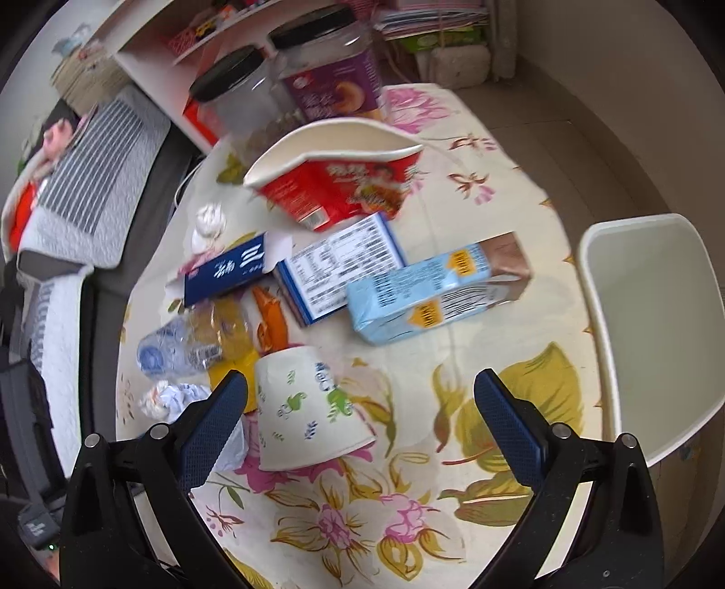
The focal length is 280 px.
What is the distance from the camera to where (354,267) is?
212 mm

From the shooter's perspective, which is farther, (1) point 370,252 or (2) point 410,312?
(1) point 370,252

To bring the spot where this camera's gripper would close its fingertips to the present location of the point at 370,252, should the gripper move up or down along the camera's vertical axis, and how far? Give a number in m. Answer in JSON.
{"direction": "up", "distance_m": 0.070}

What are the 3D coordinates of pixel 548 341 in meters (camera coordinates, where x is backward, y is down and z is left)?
(-0.175, 0.034, -0.140)

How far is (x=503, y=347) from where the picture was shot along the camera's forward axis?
0.610ft

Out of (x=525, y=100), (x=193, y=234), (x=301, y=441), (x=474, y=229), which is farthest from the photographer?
(x=525, y=100)

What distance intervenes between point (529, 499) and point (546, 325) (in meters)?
0.137

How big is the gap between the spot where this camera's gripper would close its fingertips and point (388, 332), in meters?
0.067

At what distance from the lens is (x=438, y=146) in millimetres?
262

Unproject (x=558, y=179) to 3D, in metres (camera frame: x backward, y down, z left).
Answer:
(-0.475, -0.264, -0.442)

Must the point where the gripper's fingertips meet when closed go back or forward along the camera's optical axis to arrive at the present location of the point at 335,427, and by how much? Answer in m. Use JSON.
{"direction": "forward", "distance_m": 0.034}

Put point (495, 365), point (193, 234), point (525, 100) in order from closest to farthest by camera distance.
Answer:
point (495, 365)
point (193, 234)
point (525, 100)

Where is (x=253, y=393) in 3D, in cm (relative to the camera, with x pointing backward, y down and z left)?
(-23.0, 8.9, 9.9)

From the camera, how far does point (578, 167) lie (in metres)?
0.467

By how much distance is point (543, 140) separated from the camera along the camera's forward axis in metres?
0.517

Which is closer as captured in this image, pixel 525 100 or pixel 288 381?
pixel 288 381

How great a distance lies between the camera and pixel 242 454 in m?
0.210

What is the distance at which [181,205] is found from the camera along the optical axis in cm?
40.1

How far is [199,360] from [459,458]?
0.226 meters

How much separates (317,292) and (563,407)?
0.692 ft

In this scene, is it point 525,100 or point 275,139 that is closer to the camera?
point 275,139

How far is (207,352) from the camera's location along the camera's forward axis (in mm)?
208

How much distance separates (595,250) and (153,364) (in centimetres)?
48.9

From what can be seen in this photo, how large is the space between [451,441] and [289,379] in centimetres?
12.3

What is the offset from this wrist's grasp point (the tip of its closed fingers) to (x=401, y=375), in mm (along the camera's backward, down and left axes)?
(-74, 23, -28)

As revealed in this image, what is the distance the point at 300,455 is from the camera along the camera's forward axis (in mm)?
154

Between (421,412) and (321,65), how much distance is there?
12.43 inches
